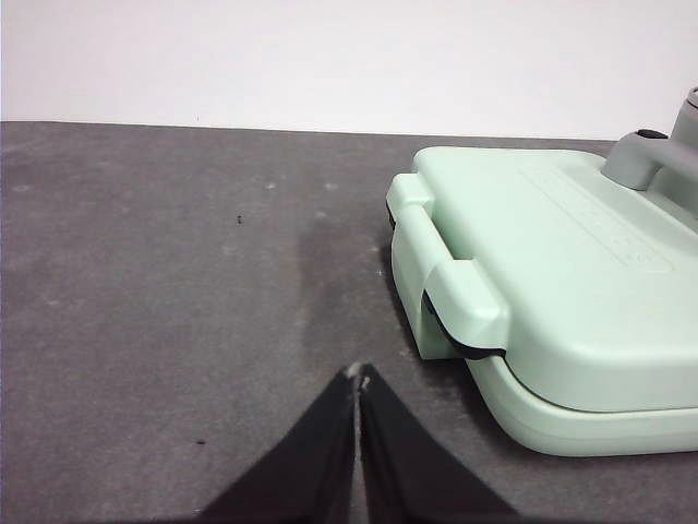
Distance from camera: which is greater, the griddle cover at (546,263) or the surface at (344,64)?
the surface at (344,64)
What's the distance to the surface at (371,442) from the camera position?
about 10 centimeters
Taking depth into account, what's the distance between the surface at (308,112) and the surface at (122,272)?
about 40 centimeters
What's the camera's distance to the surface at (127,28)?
about 60 centimeters
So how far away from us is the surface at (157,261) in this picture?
about 39 centimeters
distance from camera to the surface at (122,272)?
about 37 centimeters
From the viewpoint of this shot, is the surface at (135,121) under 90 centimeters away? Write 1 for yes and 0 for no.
1
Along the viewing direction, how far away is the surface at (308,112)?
about 69 centimeters
